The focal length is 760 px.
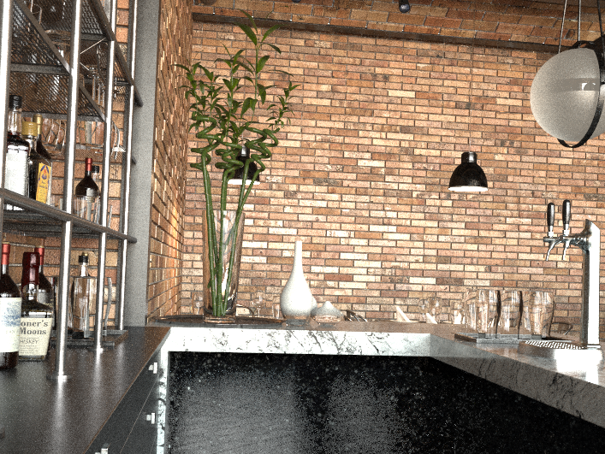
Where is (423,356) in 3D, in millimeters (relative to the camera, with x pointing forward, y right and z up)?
(3306, 531, -569)

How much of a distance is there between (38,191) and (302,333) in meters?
1.56

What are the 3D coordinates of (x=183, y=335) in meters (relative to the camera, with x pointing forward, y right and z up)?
(3.19, -0.50, -0.46)

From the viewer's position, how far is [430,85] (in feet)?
25.3

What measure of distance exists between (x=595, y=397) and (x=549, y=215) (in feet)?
2.96

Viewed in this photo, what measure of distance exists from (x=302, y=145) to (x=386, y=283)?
160cm

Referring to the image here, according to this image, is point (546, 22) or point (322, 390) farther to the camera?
point (546, 22)

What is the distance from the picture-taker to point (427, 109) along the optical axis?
7.70 m

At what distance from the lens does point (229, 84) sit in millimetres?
3409

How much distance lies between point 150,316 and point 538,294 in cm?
177

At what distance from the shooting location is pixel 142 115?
3.22 metres

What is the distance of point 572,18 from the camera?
23.6 feet

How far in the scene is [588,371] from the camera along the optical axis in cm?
212

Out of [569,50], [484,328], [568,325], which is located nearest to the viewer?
[569,50]

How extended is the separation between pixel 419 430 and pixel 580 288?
4.92 metres

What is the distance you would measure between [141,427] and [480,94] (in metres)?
6.22

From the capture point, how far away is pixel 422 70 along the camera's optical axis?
25.4 ft

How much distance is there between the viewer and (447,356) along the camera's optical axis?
3.06 metres

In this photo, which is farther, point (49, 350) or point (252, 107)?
point (252, 107)

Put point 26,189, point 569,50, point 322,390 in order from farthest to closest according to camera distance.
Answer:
point 322,390
point 569,50
point 26,189

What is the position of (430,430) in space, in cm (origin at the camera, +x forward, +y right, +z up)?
(350, 60, -95)

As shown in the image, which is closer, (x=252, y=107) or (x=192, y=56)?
(x=252, y=107)

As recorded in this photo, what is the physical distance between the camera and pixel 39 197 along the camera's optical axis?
1970 mm
